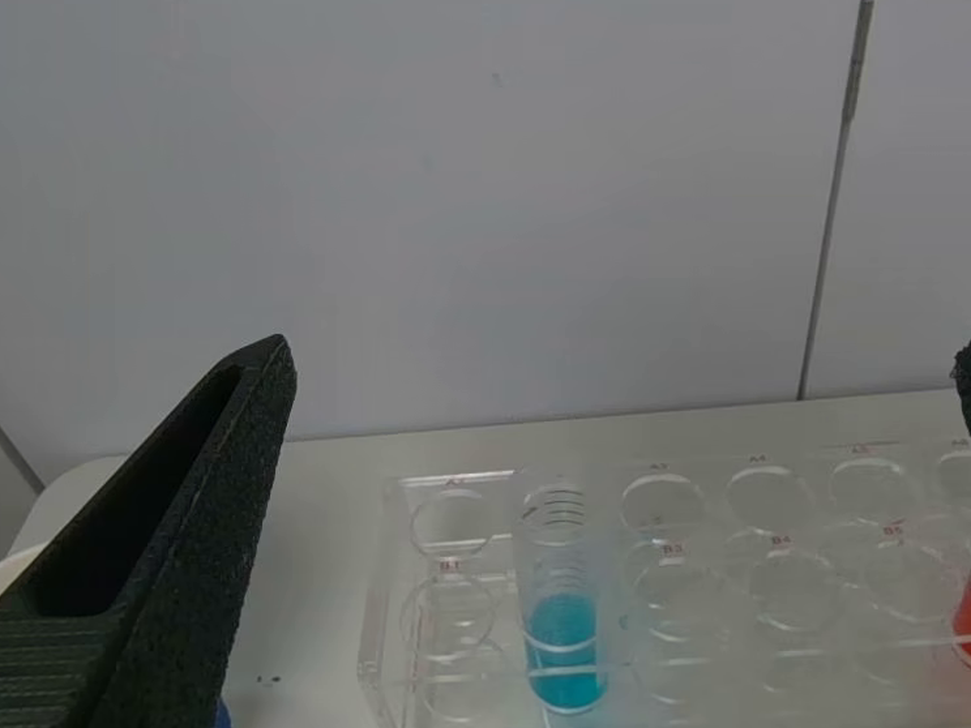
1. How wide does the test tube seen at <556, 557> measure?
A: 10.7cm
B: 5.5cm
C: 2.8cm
C
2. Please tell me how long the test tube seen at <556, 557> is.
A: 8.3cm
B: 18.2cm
A
